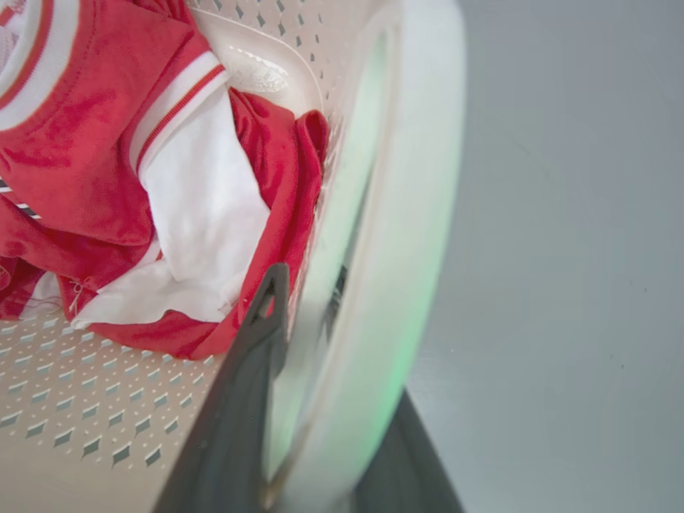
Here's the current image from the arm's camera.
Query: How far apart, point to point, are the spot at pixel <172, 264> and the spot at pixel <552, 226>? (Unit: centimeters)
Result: 35.7 centimeters
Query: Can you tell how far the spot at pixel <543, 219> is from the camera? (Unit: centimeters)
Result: 37.4 centimeters
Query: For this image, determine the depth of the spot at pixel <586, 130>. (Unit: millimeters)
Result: 380 millimeters
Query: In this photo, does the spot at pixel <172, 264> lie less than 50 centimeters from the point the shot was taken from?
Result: yes
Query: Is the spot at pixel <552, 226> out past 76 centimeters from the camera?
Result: no
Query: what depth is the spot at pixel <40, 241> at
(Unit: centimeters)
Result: 18.4 centimeters
